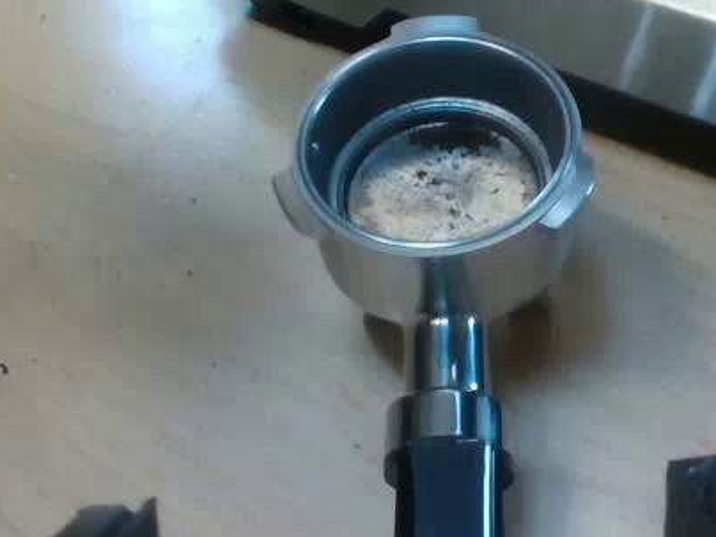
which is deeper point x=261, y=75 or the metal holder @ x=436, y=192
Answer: point x=261, y=75
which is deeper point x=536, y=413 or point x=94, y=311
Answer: point x=94, y=311
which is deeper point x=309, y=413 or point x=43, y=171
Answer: point x=43, y=171
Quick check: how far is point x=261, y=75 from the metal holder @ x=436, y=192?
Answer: approximately 12.6cm
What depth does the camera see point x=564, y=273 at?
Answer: approximately 27.6cm
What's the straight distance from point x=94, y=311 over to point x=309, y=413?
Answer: approximately 7.0cm
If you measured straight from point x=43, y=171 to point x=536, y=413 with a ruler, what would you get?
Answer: approximately 17.0cm
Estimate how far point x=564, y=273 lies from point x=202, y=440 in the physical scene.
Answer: approximately 10.0cm
